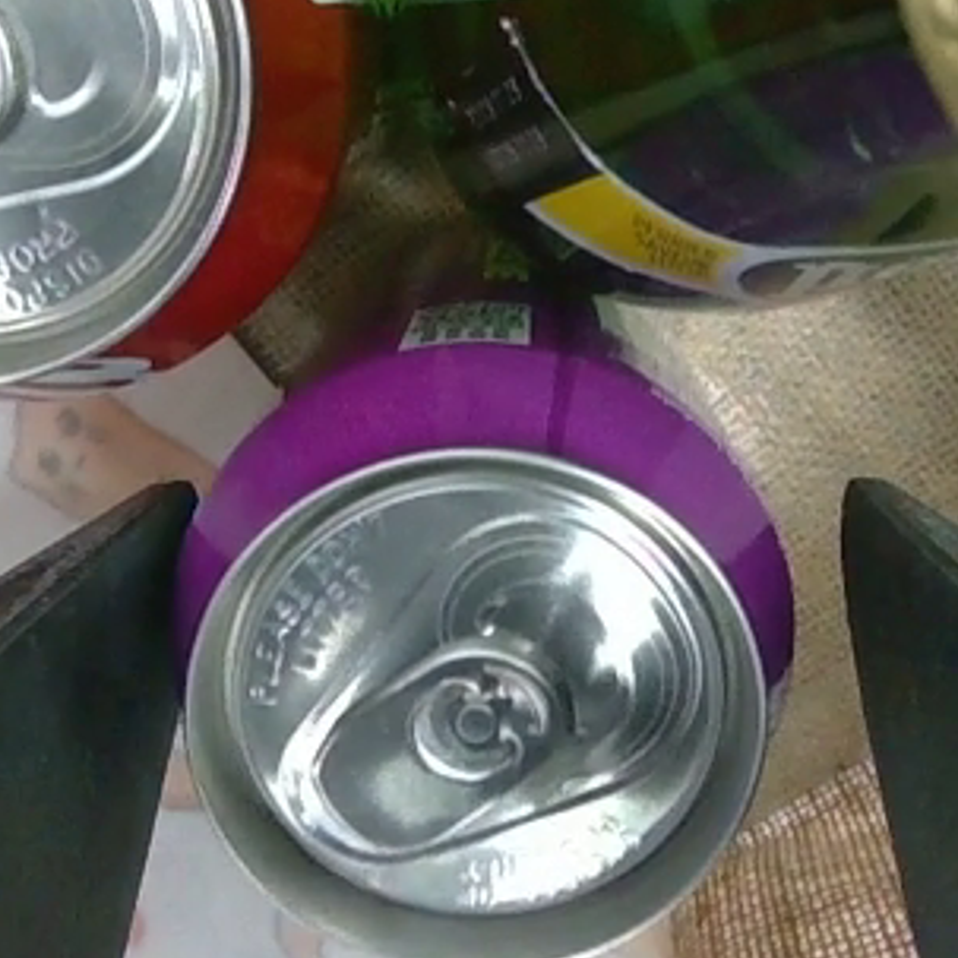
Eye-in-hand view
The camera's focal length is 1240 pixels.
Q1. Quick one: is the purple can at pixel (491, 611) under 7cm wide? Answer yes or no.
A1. Yes.

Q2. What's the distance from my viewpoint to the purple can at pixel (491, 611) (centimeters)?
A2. 10.3cm.

